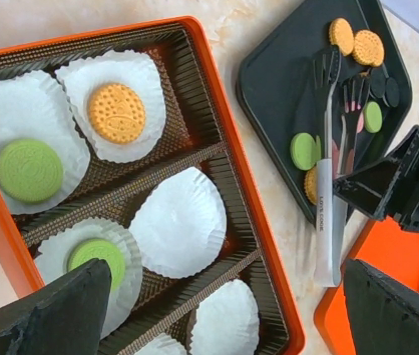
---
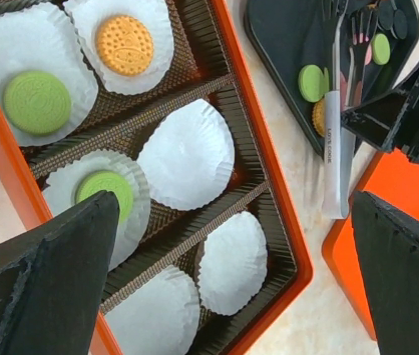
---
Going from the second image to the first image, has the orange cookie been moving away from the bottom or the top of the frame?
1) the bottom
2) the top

2)

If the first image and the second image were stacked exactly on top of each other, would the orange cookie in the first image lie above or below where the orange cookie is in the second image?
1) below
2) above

1)

